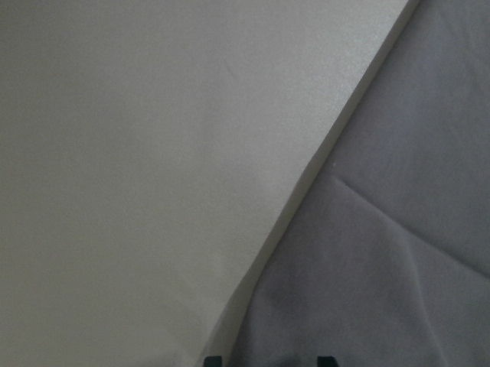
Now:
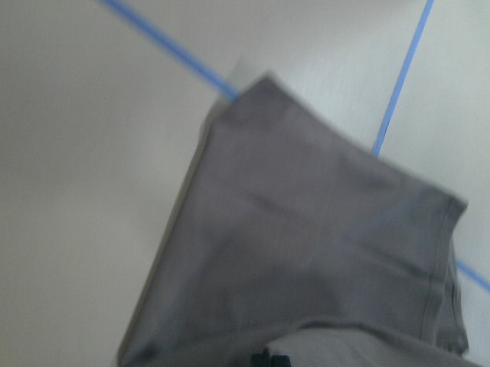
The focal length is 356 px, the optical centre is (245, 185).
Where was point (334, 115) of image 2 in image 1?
out of view
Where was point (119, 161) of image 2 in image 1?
out of view
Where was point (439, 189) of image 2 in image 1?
out of view
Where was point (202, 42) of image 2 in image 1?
out of view
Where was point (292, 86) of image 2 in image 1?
out of view
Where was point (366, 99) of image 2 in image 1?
out of view
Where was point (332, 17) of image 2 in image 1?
out of view
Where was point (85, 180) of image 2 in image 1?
out of view
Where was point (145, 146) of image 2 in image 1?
out of view
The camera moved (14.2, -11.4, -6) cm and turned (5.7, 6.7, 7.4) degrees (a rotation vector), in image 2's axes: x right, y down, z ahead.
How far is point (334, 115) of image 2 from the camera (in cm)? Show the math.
Match in image 1: out of view, so can't triangulate
Depth: about 37.8 cm
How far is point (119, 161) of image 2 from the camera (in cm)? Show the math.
Match in image 1: out of view, so can't triangulate
Depth: about 27.9 cm
